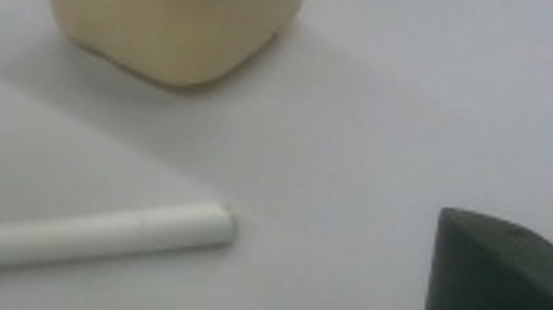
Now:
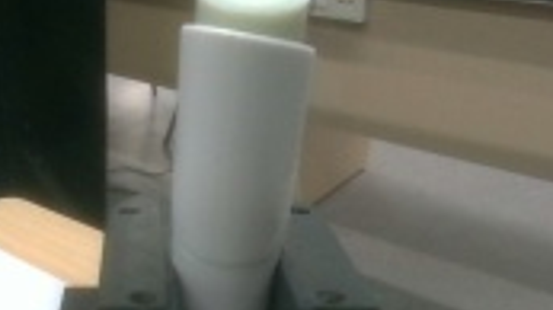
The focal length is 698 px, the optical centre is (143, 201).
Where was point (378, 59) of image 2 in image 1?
out of view
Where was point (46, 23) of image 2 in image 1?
out of view
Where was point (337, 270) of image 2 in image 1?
on the gripper
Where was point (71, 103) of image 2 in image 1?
out of view
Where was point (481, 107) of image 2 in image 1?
out of view
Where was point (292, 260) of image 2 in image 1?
on the gripper
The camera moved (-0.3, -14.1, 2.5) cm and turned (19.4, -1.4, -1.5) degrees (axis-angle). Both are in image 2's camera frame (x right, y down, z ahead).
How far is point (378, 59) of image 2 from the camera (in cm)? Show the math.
Same point in image 1: out of view, so can't triangulate
Estimated depth ≈ 151.0 cm
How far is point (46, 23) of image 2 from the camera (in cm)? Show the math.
Same point in image 1: out of view, so can't triangulate
Estimated depth ≈ 141.1 cm
